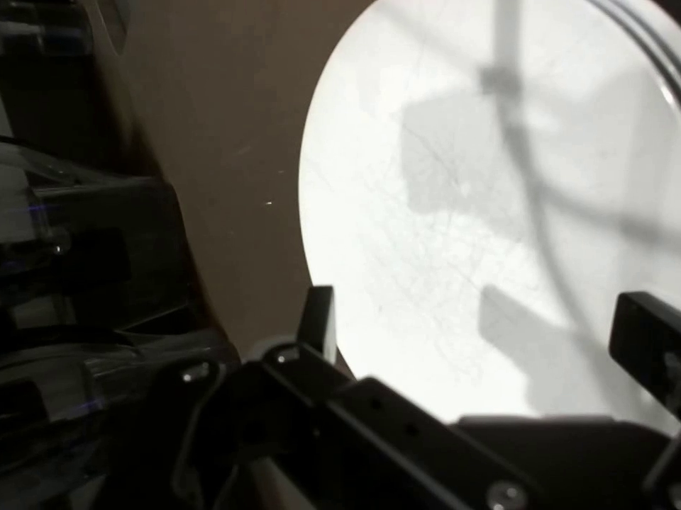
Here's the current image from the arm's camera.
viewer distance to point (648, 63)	13 centimeters
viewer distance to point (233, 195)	44 centimeters
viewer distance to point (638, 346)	14 centimeters
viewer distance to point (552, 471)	8 centimeters
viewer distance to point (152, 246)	56 centimeters
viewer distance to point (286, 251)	39 centimeters
